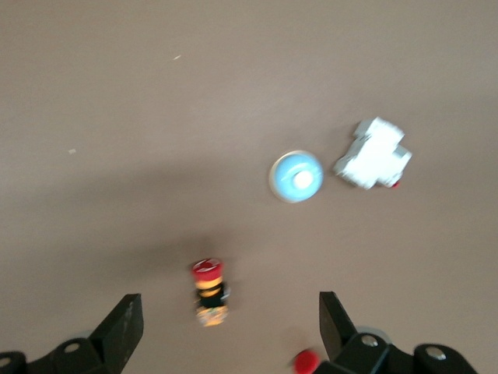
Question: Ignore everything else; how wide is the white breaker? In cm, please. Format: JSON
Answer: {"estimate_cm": 6.8}

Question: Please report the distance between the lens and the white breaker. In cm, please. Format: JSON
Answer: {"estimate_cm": 36.3}

